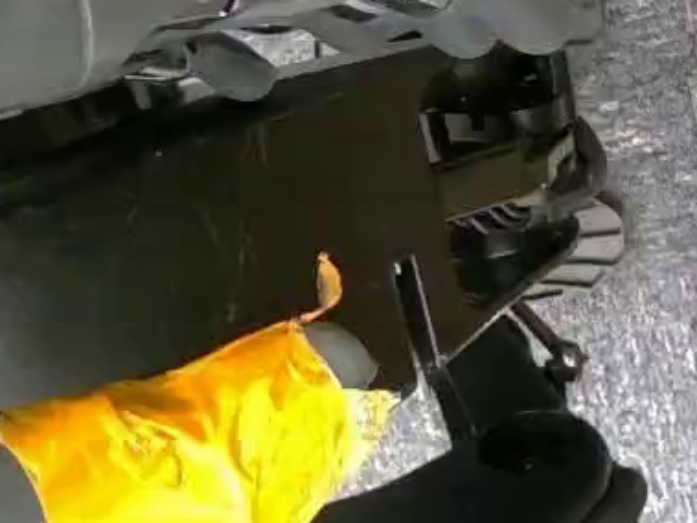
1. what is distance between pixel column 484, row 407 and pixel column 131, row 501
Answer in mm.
194 mm.
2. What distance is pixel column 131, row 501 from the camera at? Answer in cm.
8.5 cm.
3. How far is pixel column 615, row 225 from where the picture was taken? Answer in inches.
15.3 in.
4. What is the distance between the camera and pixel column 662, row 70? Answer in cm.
35.8 cm.
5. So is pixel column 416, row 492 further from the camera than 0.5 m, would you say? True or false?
False.
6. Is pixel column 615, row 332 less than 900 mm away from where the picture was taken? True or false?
True.
